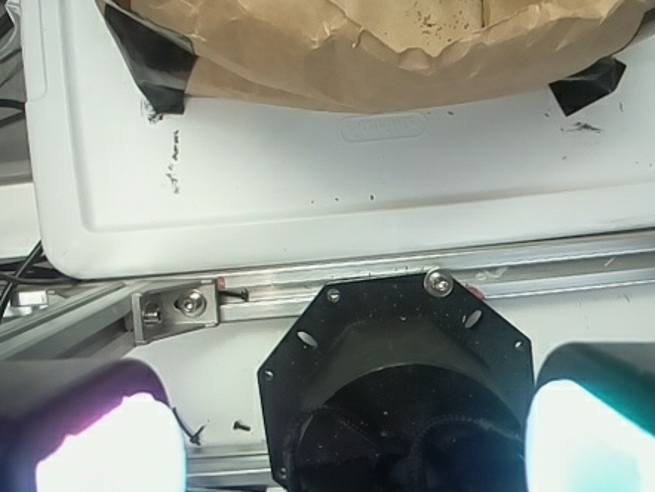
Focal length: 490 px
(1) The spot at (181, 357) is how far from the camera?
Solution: The depth is 28.2 cm.
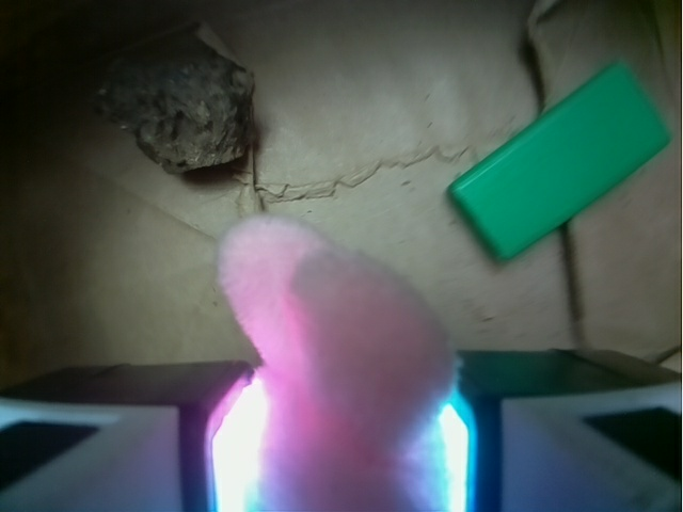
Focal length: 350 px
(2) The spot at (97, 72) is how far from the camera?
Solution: The depth is 13.2 cm.
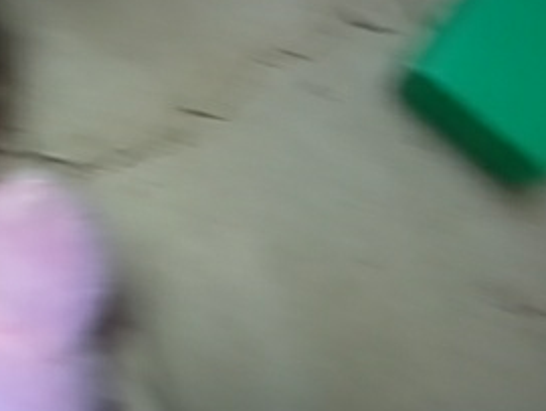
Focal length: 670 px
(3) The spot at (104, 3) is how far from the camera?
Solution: The depth is 12.2 cm.
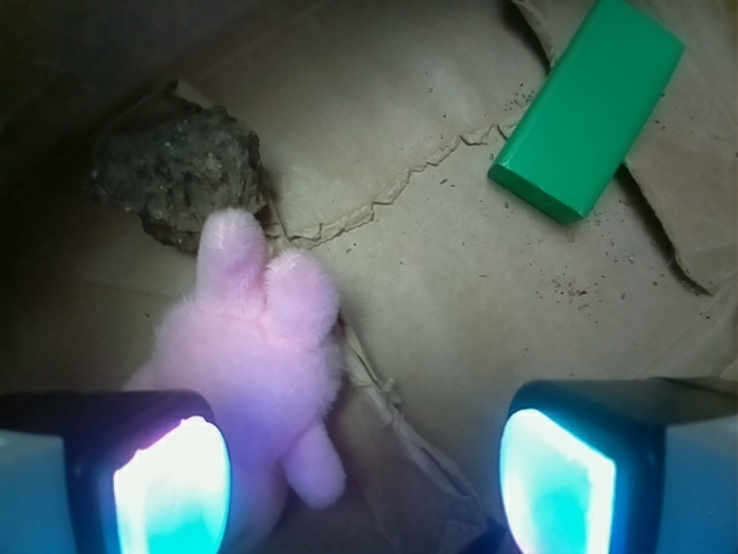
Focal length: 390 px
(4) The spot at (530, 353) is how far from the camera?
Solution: The depth is 12.0 cm.
